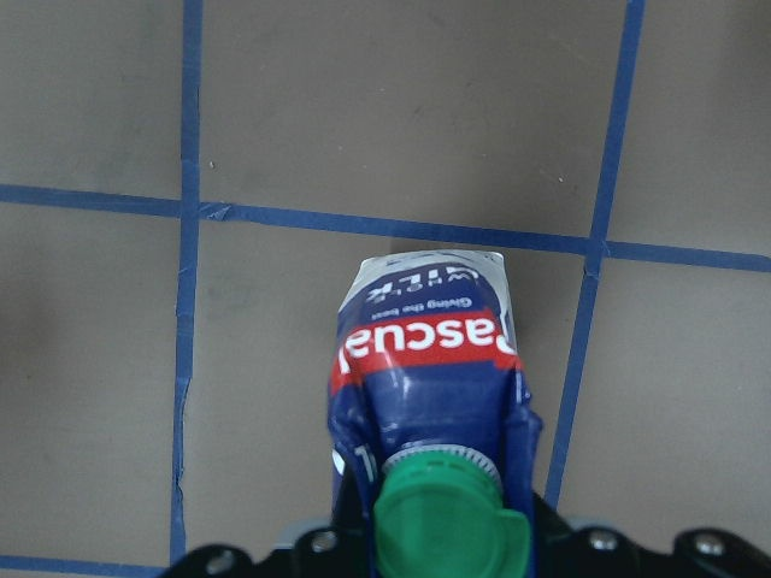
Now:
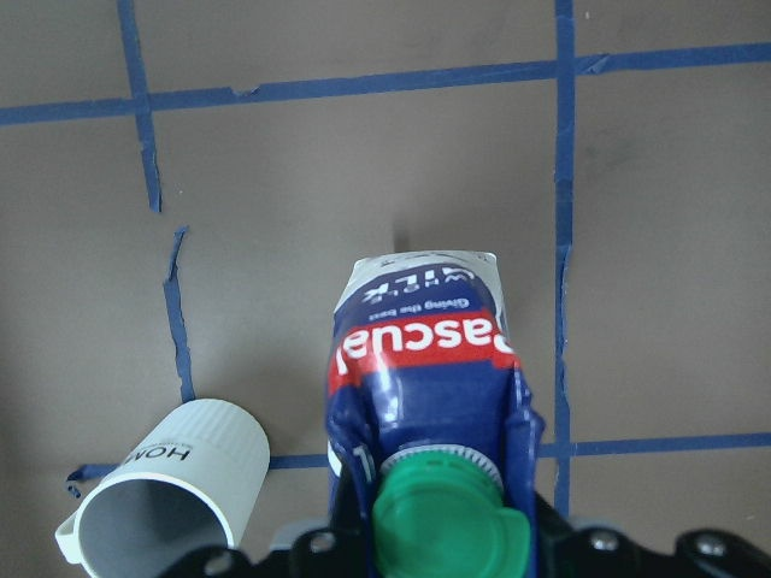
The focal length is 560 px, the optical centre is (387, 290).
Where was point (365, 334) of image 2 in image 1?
moved
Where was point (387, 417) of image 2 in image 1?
moved
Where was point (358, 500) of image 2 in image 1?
on the gripper
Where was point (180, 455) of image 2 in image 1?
out of view
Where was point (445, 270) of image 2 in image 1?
moved
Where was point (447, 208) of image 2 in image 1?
[67, 325]
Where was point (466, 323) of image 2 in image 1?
moved
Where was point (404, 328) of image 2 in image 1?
moved
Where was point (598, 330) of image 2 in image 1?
[216, 463]
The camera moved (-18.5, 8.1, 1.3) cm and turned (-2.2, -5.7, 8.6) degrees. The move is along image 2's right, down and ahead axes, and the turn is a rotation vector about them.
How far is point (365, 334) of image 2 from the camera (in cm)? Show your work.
Same point in image 1: it moved, so can't triangulate
Depth ~ 15.4 cm
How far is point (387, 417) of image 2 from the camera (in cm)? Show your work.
Same point in image 1: it moved, so can't triangulate
Depth ~ 14.2 cm
